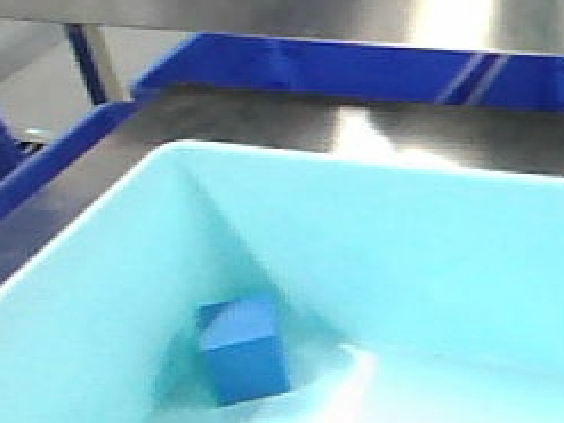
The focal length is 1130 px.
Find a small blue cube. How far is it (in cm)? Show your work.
Location: (243, 355)
Edge pixels: (232, 299), (252, 398)
Size in the image = √((252 − 232)² + (398 − 299)²) = 101 px
Real size ≈ 4.7 cm
Depth = focal length × real size ÷ size in the image = 1130 × 4.7 ÷ 101 = 52.6 cm
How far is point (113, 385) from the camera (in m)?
0.494
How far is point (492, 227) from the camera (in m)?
0.479
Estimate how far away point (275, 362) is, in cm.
51.1
